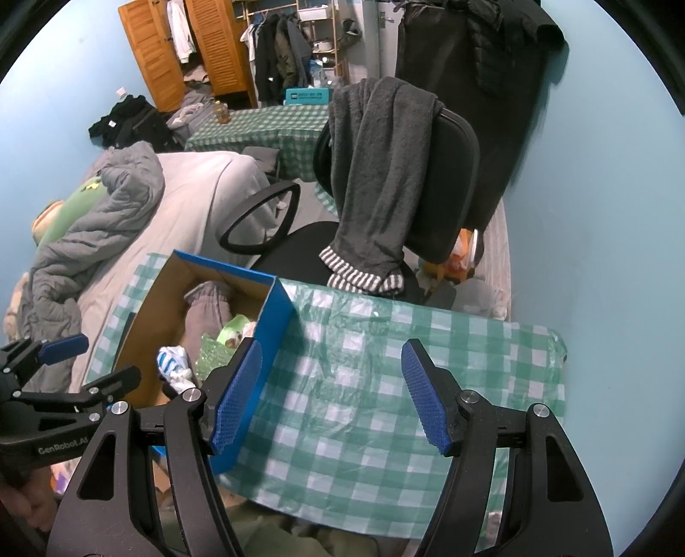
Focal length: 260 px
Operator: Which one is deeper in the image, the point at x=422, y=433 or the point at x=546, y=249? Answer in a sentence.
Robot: The farther one is the point at x=546, y=249.
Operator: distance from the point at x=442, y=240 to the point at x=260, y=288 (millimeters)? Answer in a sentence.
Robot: They're about 394 millimeters apart.
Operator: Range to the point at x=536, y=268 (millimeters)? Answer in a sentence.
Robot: Its depth is about 578 millimeters.
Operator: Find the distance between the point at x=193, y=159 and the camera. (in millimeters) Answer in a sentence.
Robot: I'd estimate 1249 millimeters.
